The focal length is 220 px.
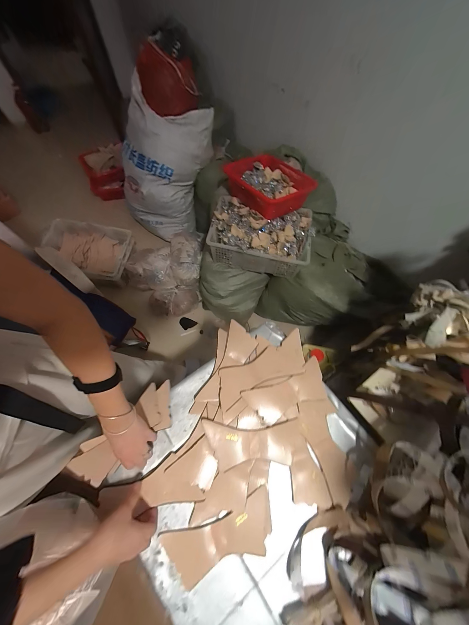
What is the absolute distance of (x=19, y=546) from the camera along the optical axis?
0.963 feet

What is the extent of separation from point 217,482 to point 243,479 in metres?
0.057

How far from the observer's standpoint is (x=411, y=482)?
373mm

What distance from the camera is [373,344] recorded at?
28.93 inches

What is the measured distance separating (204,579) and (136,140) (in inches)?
69.41

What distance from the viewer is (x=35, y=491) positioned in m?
0.398

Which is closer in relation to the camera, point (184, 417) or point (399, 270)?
point (184, 417)

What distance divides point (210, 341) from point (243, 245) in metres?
0.640

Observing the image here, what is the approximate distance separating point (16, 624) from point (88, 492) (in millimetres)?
212

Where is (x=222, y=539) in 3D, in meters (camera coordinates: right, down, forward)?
(-0.024, 0.456, 0.433)

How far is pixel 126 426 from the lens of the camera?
1.352ft

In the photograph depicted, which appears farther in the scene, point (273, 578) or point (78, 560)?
point (273, 578)

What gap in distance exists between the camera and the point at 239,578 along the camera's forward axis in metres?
0.411

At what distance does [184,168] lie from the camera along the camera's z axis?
1322mm

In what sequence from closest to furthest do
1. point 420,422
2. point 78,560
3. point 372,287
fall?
point 78,560, point 420,422, point 372,287

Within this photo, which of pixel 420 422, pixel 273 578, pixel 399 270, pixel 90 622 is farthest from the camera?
pixel 399 270

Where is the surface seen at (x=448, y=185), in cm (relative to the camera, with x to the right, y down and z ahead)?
(89.0, -52.7, 89.7)

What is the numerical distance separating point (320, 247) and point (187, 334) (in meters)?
0.921

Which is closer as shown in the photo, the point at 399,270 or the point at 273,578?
the point at 273,578

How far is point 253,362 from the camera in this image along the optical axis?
58.0cm

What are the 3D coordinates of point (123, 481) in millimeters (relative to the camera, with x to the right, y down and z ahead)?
(-241, 367, 470)

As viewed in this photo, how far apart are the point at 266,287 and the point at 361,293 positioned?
49.6 centimetres

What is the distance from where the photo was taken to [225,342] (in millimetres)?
600
